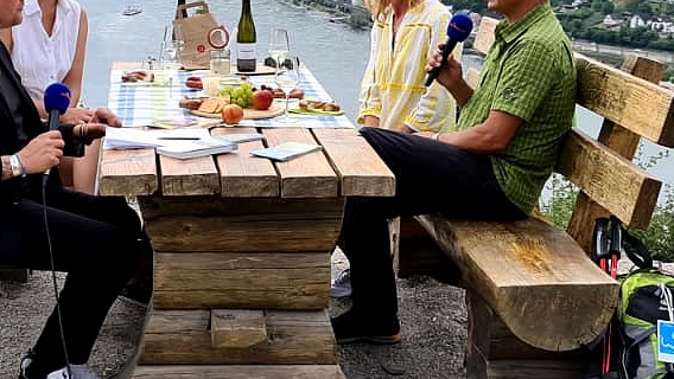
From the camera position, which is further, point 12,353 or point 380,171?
point 12,353

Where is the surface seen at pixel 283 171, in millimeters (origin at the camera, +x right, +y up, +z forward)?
(-158, 54, 3167)

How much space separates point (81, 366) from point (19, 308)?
107 centimetres

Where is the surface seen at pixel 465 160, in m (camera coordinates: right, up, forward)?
(0.44, 0.10, 3.74)

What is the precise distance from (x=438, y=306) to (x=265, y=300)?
1.38m

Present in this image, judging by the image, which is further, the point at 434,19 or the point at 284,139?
the point at 434,19

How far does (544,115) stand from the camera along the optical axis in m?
3.74

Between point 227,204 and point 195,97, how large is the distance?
1.17 meters

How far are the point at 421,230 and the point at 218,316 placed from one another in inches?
64.3

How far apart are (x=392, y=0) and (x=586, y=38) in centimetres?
2419

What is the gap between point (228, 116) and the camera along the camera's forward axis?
3.79 m

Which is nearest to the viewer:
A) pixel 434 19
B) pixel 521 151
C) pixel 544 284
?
pixel 544 284

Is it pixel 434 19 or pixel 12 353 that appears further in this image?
pixel 434 19

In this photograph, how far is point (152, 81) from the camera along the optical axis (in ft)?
15.9

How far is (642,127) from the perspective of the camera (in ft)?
11.5

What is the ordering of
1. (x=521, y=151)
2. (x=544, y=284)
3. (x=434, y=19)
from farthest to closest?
(x=434, y=19)
(x=521, y=151)
(x=544, y=284)

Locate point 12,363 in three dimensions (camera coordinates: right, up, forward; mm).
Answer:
(-1150, -615, 3846)

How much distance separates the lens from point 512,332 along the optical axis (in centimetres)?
328

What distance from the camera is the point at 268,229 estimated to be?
3.33 meters

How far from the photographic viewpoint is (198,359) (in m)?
3.37

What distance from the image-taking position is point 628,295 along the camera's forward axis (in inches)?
132

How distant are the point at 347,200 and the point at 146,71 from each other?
5.56 ft

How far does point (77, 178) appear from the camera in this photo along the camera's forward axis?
15.2ft
